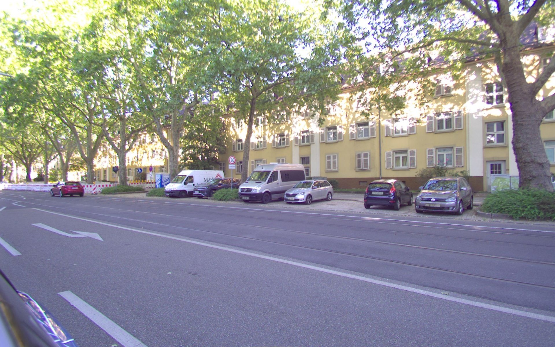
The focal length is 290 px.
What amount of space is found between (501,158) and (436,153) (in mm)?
4305

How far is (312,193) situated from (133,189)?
994 inches

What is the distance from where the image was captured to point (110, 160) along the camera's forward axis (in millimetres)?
62998

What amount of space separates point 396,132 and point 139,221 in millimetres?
23625

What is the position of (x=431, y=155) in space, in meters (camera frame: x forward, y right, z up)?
(24.31, 13.36, 1.37)

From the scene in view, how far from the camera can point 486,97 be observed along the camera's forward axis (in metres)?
22.2

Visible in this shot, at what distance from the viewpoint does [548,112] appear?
11697mm

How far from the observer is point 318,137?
102 ft

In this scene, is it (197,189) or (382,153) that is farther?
(382,153)

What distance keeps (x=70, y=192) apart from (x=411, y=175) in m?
30.2

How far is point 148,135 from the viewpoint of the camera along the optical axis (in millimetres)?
52838

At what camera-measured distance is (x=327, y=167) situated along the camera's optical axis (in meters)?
30.5

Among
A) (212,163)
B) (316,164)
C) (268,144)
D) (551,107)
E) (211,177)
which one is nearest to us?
(551,107)

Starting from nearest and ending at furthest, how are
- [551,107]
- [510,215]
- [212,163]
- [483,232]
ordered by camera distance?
[483,232]
[510,215]
[551,107]
[212,163]

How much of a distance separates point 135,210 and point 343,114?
22.0 m

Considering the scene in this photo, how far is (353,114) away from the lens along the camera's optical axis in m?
28.8

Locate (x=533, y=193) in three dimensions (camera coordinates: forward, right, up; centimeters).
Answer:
(1102, 993, -77)

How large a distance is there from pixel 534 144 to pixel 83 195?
3227 centimetres

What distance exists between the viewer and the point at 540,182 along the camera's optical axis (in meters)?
11.3

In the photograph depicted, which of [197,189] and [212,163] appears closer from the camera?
[197,189]

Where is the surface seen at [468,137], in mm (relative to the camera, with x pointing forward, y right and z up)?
(22753, 15380, 2715)

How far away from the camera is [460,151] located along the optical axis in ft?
75.6
